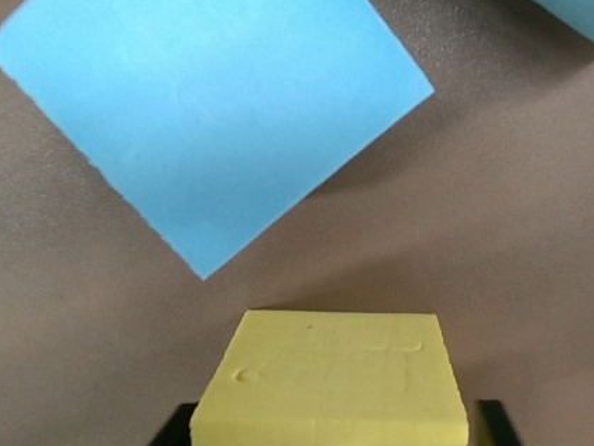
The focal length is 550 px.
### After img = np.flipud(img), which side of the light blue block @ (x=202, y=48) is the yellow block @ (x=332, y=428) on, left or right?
Right.

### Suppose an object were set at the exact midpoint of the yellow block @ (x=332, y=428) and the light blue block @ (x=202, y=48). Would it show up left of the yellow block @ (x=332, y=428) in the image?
Yes.

